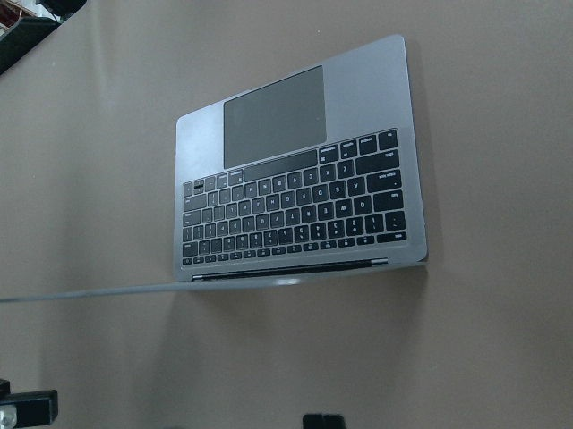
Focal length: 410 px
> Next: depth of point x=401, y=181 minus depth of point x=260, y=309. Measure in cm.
About -7.4 centimeters.
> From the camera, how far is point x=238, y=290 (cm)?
Maybe 45.4 centimeters.
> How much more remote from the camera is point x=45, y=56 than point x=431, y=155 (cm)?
by 45.3 centimeters
